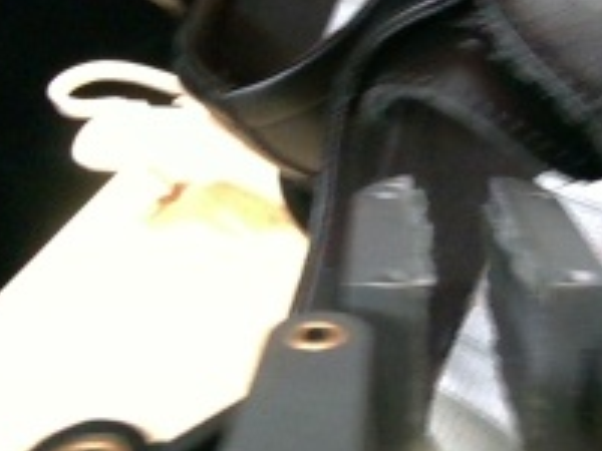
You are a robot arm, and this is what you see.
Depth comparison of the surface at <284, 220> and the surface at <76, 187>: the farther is the surface at <76, 187>.
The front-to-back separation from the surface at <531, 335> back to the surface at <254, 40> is 136mm.
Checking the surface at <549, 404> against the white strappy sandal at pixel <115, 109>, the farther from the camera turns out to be the white strappy sandal at pixel <115, 109>.
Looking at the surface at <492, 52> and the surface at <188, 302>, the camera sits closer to the surface at <492, 52>.
